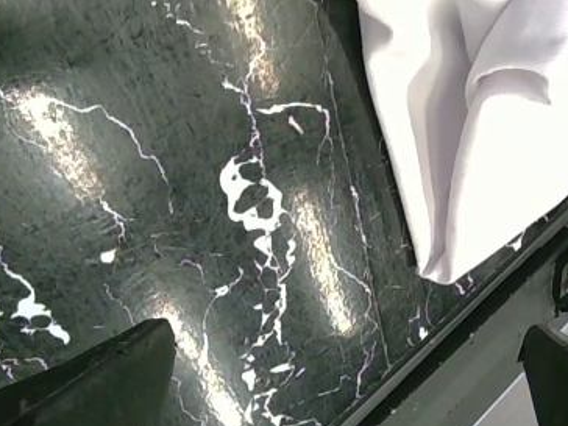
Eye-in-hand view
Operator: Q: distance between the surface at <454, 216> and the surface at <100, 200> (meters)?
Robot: Approximately 0.175 m
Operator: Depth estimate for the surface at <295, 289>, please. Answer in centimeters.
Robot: Approximately 29.9 cm
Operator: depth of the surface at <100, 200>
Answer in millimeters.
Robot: Approximately 218 mm
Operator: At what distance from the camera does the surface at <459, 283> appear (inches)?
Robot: Approximately 15.8 in
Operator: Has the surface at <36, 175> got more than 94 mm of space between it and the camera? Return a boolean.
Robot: True
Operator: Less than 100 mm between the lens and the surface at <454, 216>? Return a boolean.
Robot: False
